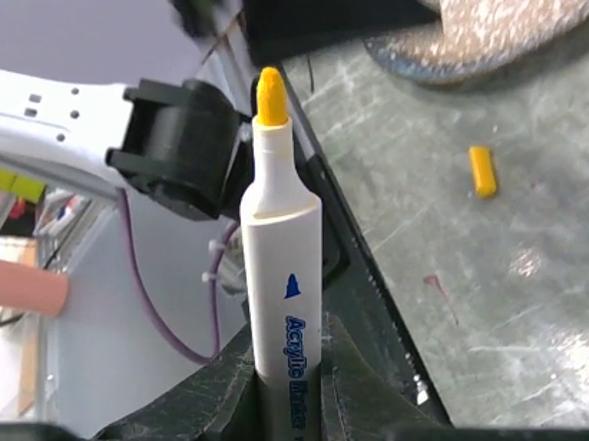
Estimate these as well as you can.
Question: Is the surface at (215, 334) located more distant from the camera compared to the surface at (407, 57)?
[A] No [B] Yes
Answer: B

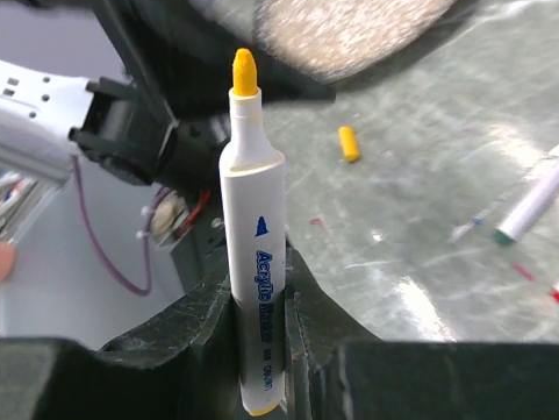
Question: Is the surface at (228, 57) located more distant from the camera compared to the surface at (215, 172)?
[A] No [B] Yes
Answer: A

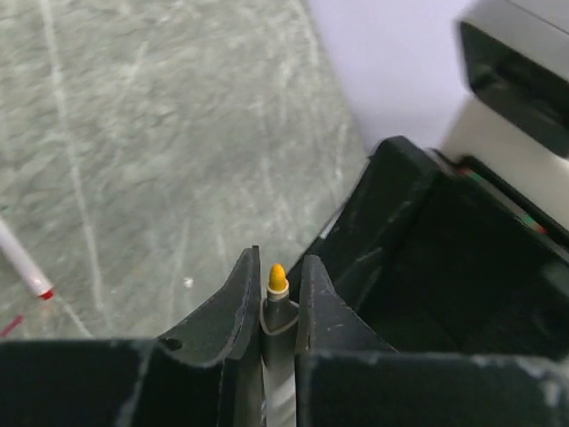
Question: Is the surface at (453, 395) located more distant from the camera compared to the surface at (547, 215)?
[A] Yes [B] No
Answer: B

